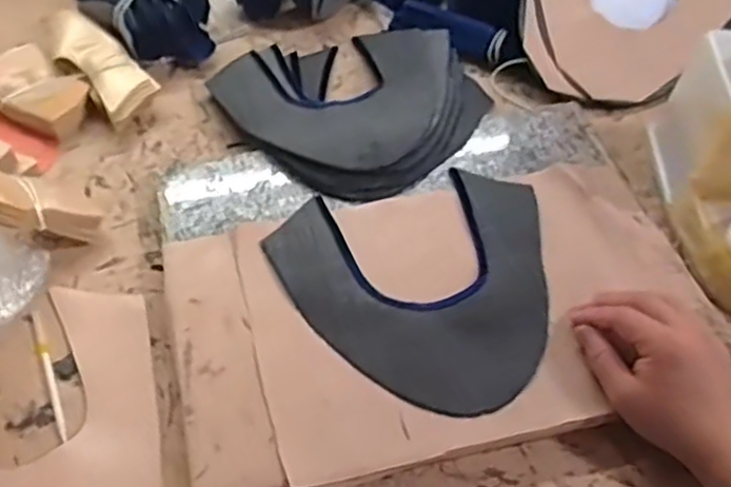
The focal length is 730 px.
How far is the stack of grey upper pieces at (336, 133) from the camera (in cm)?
68.4
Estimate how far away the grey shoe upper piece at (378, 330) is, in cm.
55.8
